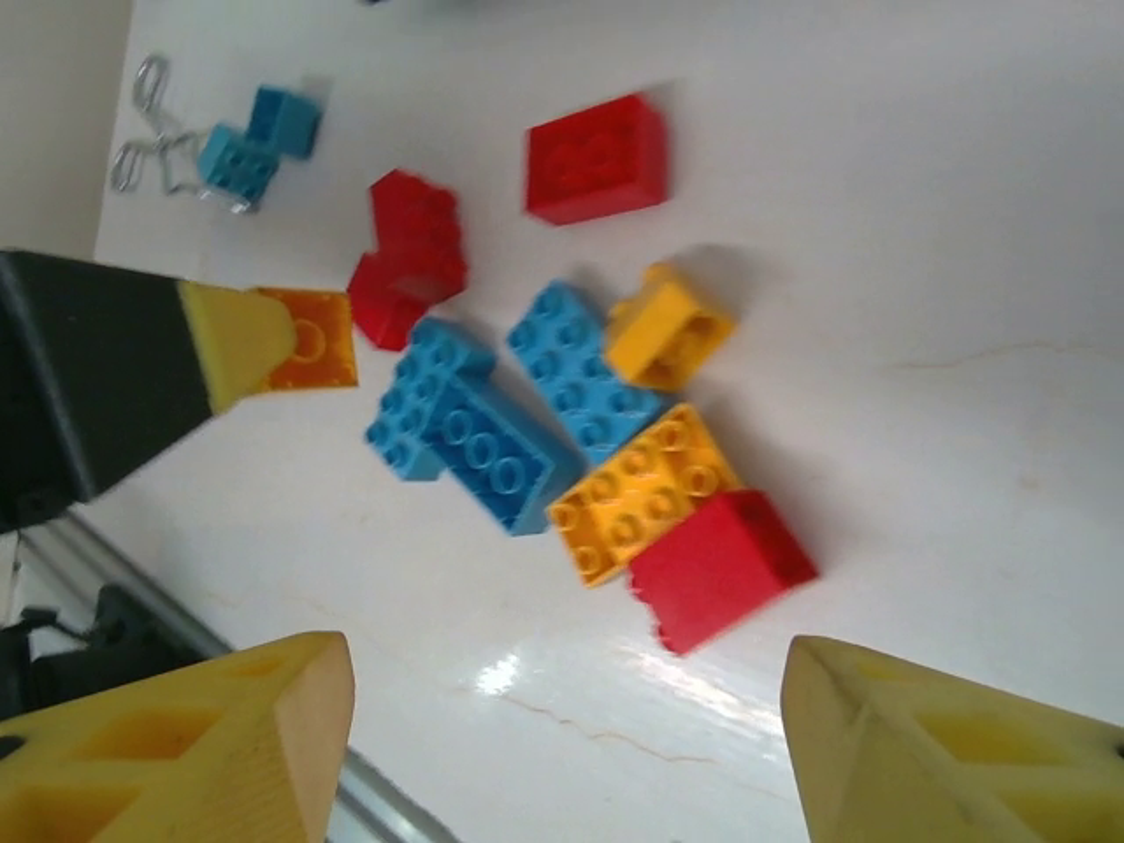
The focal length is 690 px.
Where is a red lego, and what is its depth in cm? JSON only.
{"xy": [731, 557], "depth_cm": 18.5}
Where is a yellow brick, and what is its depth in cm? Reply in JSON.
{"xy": [664, 329], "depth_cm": 20.2}
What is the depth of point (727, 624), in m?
0.184
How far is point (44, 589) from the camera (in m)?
0.588
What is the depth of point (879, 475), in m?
0.193
